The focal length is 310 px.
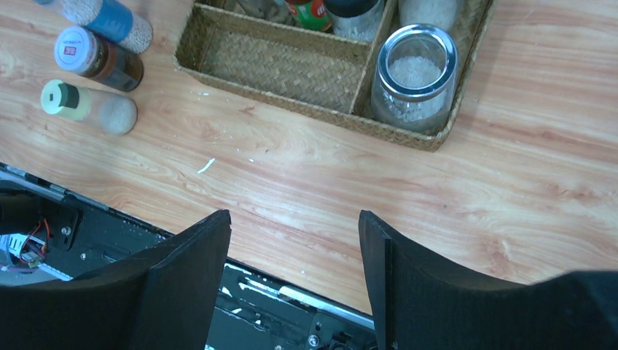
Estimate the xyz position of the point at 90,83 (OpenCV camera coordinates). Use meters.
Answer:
(-0.368, -0.153, 0.527)

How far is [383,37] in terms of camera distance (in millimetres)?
349

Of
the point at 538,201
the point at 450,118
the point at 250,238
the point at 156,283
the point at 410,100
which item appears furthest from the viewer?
the point at 250,238

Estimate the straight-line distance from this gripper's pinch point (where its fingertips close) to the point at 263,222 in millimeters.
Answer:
282

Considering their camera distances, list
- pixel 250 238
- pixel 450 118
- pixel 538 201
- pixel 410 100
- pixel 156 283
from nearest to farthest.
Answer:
pixel 156 283, pixel 410 100, pixel 450 118, pixel 538 201, pixel 250 238

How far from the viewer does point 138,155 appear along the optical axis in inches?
19.23

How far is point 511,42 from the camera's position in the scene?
0.35 metres

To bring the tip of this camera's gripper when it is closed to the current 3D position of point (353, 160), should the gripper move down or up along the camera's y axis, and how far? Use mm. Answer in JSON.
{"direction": "up", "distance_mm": 36}

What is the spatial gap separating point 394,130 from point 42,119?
610mm

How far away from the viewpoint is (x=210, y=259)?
0.12 meters

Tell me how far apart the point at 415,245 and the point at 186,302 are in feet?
0.23

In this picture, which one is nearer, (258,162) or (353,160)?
(353,160)

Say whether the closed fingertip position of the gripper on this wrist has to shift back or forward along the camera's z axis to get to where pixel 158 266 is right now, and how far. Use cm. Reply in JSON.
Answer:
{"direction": "back", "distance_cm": 7.1}

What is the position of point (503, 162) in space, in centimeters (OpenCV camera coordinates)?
(22.0, -1.2, 34.7)

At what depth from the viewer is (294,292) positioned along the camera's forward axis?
1.328ft

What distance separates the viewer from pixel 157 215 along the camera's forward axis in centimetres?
47.1

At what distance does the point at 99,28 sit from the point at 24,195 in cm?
31.3

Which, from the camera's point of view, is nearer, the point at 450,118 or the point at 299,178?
the point at 450,118

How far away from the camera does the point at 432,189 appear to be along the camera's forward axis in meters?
0.37

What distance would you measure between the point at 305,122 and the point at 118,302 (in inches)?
14.51

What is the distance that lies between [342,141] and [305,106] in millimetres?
72

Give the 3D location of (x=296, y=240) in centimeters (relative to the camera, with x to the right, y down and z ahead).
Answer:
(-1.3, 8.8, 40.7)

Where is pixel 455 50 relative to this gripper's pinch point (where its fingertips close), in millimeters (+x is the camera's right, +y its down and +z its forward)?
(134, -125, 118)

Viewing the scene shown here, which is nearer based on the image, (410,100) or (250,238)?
(410,100)

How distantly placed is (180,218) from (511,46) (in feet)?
1.58

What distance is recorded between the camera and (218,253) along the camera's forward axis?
12.6 centimetres

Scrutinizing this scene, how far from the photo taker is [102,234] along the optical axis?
497 millimetres
